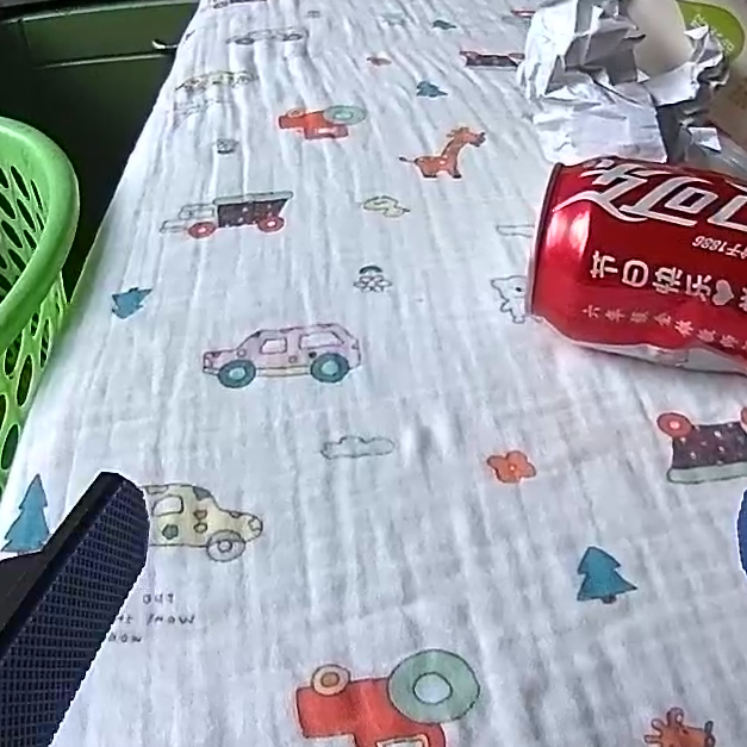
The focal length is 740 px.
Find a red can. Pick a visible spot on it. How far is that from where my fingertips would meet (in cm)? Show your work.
Where the fingertips would meet: at (443, 464), depth: about 13.1 cm
Red can: at (665, 263), depth: about 21.0 cm
Ahead = object depth - fingertip depth = 21.0 - 13.1 = 7.9 cm
Right of the fingertips: about 6.5 cm
Down from the fingertips: about -3.7 cm
Straight-line distance = sqrt(ahead^2 + right^2 + down^2) = sqrt(7.9^2 + 6.5^2 + (-3.7)^2) = 10.9 cm
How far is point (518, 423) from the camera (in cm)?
22.9
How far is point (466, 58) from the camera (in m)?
0.435
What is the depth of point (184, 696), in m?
0.154
